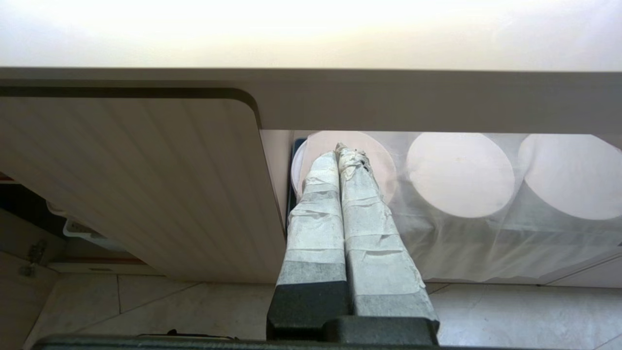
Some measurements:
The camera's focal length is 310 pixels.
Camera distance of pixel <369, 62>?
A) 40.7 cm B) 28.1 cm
B
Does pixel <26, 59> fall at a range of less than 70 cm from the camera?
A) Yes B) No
A
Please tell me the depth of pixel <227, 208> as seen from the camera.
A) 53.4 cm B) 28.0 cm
A
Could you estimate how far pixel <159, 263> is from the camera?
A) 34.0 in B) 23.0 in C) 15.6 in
A
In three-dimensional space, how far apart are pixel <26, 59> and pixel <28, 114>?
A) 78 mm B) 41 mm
A
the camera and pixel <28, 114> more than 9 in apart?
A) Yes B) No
A
